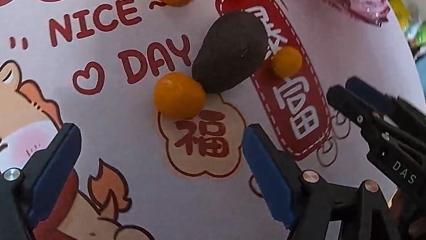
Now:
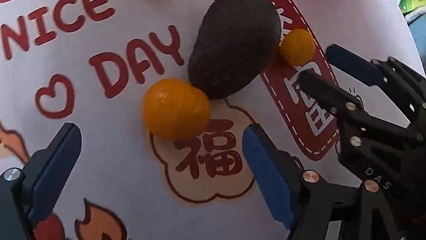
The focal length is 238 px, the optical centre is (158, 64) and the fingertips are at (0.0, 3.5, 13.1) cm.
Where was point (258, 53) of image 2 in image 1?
[247, 62]
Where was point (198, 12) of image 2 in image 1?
[205, 26]
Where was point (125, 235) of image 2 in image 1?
[127, 193]
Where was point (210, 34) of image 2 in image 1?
[210, 45]
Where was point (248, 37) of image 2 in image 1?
[239, 50]
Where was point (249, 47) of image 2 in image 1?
[239, 58]
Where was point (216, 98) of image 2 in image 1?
[211, 92]
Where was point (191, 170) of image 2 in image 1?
[186, 148]
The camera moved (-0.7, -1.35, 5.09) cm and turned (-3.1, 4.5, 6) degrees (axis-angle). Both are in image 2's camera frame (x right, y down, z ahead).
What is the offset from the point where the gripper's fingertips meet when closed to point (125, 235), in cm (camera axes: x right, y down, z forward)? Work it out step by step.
Same point in image 1: (127, 193)
Lens distortion: too large to triangulate
Estimated depth ≈ 12.8 cm
Right of the camera ≈ -2.2 cm
Down from the camera ≈ 11.4 cm
From the fingertips = (right, down, depth) - fingertips = (-2.2, 11.4, 12.8) - (0.0, 3.5, 13.1) = (-2.2, 7.9, -0.3) cm
Is that point where the fingertips would close? no
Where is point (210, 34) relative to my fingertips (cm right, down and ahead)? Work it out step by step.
Same point in image 1: (210, 45)
Lens distortion: small
Without the rotation = (210, 45) rotated by (3.1, -4.5, -6) degrees = (188, 28)
Parallax in x = 188 - 210 = -22 px
Pixels from centre = 188 - 158 = 30 px
Depth = (focal length * move right - pixels from centre * move ahead) / parallax = (238 * (-0.7) - 30 * 5.09) / (-22) = (-166.6 - 152.7) / (-22) = -319.3 / (-22) = 14.5 cm
Right of the camera = (x - centre x) * depth / focal length = (210 - 158) * 14.5 / 238 = 3.2 cm
Down from the camera = (y - centre y) * depth / focal length = (34 - 64) * 14.5 / 238 = -1.8 cm
From the fingertips = (right, down, depth) - fingertips = (3.2, -1.8, 14.5) - (0.0, 3.5, 13.1) = (3.2, -5.3, 1.4) cm
Is that point where the fingertips would close? no
